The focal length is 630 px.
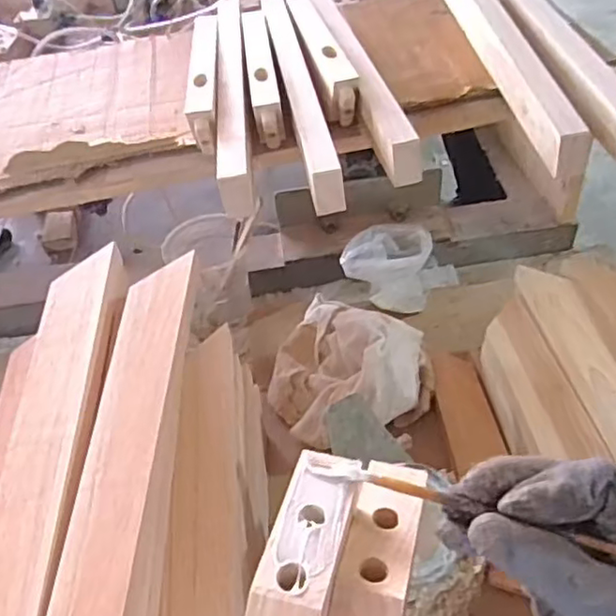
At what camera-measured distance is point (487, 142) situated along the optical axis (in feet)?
3.337

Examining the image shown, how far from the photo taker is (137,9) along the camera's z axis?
4.511 ft

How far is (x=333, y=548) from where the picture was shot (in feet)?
0.845

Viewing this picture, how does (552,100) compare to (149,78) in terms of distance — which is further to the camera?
(149,78)

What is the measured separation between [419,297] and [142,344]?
0.429 m

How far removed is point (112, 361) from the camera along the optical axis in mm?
532

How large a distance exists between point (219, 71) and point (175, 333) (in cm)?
33.7

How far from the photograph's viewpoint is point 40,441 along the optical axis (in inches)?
19.01

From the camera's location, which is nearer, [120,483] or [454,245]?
[120,483]

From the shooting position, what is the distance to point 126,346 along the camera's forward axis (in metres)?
0.542

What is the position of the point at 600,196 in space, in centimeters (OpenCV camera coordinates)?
(98.3, -37.5, 210.5)

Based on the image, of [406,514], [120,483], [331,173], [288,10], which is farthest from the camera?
[288,10]

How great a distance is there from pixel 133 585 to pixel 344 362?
366 mm

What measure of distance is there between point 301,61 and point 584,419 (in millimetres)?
488

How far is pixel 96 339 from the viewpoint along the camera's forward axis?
548mm

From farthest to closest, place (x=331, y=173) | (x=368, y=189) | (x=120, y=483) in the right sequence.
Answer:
(x=368, y=189), (x=331, y=173), (x=120, y=483)

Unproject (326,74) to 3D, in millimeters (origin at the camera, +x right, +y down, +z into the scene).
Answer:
(21, -261, 700)

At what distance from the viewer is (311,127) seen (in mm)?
631

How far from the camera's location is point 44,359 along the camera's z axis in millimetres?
536

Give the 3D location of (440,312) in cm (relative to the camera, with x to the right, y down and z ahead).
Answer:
(18.0, 0.6, 85.4)

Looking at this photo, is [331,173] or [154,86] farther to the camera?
[154,86]

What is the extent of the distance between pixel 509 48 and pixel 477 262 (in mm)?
310

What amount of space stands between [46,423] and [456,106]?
552 mm
